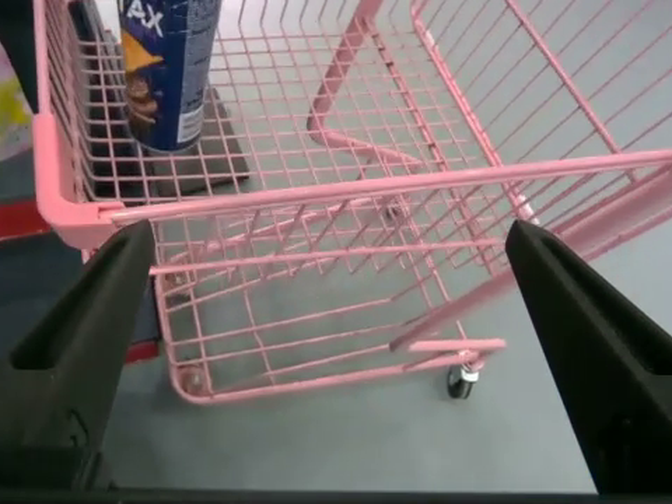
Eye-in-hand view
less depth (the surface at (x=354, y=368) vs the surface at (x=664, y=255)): surface at (x=354, y=368)
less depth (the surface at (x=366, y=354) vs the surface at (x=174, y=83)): surface at (x=174, y=83)
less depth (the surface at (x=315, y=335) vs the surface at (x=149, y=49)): surface at (x=149, y=49)
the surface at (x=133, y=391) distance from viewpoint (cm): 85.3
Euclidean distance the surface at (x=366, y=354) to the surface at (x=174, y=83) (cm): 70.7
